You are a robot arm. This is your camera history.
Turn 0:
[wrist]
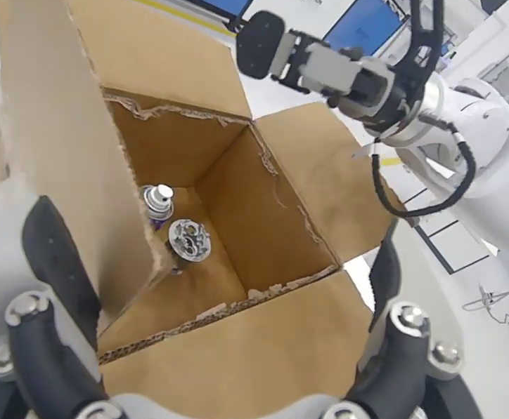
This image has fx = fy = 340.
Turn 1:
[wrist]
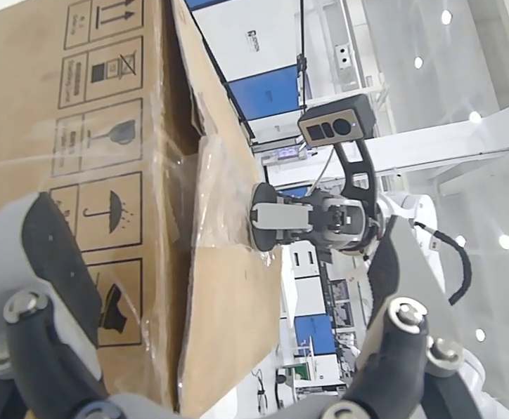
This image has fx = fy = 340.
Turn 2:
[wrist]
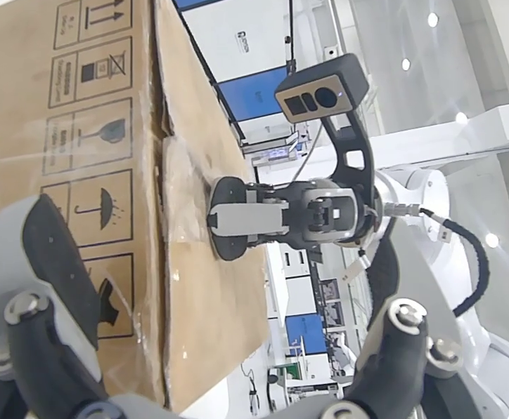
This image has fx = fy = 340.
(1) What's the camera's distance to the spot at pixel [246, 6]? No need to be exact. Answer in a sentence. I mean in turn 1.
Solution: The distance between the lens and the spot at pixel [246, 6] is 111 inches.
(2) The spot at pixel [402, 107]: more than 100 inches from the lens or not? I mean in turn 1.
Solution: Yes
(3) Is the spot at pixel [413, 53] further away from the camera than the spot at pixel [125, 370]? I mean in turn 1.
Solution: Yes
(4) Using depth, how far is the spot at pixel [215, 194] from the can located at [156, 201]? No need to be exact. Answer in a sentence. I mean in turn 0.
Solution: A straight line from the spot at pixel [215, 194] to the can located at [156, 201] would be 4 inches long.
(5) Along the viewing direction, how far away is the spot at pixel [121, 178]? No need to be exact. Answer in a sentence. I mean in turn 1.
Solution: From the lens, the spot at pixel [121, 178] is about 6 inches away.
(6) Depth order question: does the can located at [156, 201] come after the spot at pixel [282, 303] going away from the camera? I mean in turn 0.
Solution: Yes
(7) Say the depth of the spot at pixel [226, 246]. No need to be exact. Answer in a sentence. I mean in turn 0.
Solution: The picture puts the spot at pixel [226, 246] at a depth of 20 inches.
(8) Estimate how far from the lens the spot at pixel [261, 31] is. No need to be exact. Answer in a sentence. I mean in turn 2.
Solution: The spot at pixel [261, 31] sits 125 inches from the camera.
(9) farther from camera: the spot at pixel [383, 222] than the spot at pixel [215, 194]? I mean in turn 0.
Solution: No
